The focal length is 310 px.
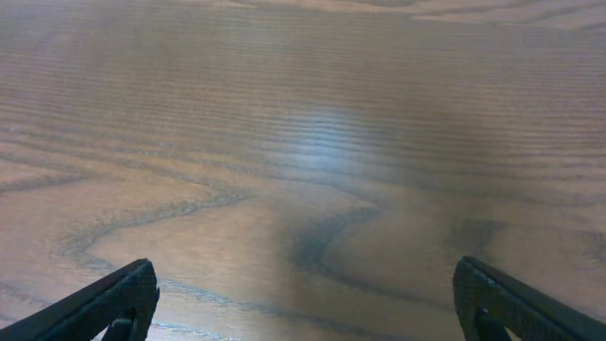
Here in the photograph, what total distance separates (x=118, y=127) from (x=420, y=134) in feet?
0.712

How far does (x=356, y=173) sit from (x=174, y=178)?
0.120 metres

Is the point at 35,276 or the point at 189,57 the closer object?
the point at 35,276

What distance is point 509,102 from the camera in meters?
0.228

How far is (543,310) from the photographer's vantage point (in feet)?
0.209

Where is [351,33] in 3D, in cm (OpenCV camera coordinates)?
(4.4, -11.5, 26.1)

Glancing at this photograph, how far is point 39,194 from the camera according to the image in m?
0.199

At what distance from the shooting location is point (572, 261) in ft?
0.582

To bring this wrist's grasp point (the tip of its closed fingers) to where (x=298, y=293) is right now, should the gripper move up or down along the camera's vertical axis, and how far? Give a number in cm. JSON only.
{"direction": "down", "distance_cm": 3.5}

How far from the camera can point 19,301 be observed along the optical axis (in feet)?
0.561

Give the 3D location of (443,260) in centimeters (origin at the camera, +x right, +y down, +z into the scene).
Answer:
(8.4, 5.3, 17.9)

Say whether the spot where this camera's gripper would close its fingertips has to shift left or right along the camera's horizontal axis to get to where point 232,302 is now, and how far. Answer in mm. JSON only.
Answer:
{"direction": "left", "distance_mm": 38}

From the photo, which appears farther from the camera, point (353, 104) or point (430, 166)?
point (353, 104)

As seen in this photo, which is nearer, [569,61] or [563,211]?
[563,211]

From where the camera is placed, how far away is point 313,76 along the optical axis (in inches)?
9.47

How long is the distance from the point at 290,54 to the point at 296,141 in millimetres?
83

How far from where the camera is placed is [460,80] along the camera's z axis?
0.780 feet

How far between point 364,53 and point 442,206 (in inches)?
5.37

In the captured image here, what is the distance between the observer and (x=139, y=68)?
245 millimetres

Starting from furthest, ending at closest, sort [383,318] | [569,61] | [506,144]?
[569,61] → [506,144] → [383,318]

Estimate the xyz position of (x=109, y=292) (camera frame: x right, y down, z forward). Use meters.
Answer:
(-0.046, 0.030, 0.074)

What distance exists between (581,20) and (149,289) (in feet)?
1.242

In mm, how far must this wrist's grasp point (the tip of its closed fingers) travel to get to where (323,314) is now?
86

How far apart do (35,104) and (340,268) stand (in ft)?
0.833

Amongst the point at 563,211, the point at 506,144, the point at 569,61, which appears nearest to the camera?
the point at 563,211

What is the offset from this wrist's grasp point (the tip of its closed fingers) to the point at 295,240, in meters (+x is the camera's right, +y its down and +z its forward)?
(-0.002, 0.008, 0.090)

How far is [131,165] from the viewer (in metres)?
0.208
